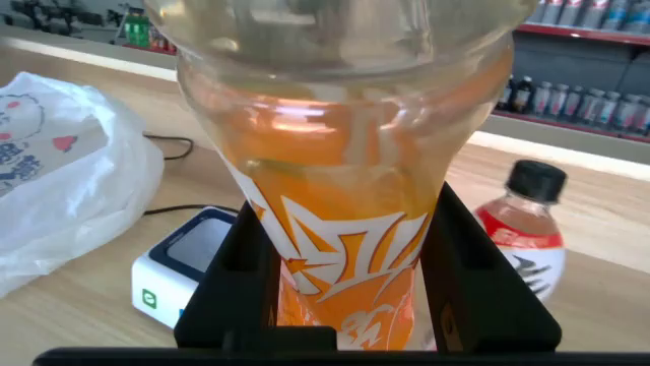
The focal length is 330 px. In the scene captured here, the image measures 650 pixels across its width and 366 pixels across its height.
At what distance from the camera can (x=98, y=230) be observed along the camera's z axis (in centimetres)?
36.3

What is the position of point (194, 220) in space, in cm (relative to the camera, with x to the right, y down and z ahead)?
(-14.8, 4.1, 37.5)

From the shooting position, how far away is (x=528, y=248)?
8.16 inches

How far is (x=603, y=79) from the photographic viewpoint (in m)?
1.683

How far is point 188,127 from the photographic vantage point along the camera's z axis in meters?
0.717

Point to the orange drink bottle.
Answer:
(345, 234)

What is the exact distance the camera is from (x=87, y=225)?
0.353 metres

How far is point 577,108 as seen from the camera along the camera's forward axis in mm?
1650

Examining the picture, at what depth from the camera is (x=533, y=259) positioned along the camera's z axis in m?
0.207

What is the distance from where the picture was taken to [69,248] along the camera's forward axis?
0.346 m

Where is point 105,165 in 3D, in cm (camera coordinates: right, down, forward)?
(-23.7, -2.0, 35.4)
